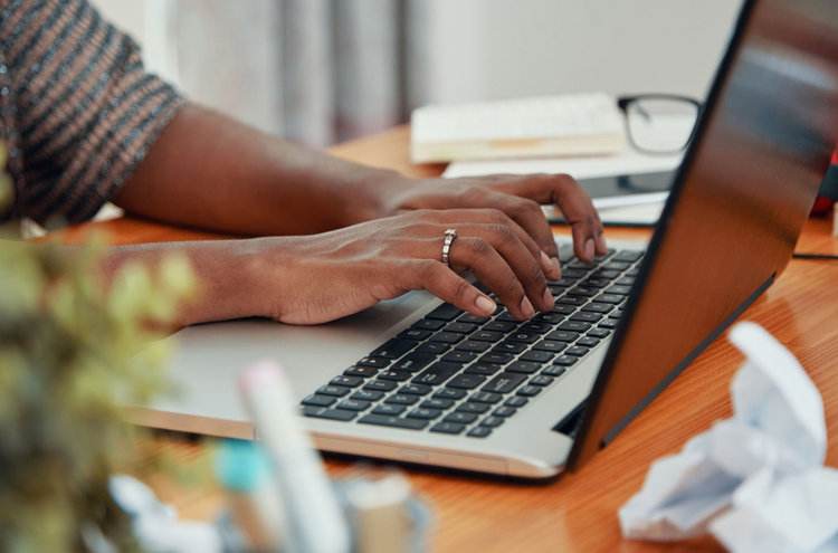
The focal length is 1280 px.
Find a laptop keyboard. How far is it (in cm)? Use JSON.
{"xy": [479, 355], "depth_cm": 65.2}
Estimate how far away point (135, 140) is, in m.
1.01
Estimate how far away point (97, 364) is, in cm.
39.7
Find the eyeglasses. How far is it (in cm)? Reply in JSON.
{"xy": [659, 122], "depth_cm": 119.6}
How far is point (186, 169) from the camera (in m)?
1.00
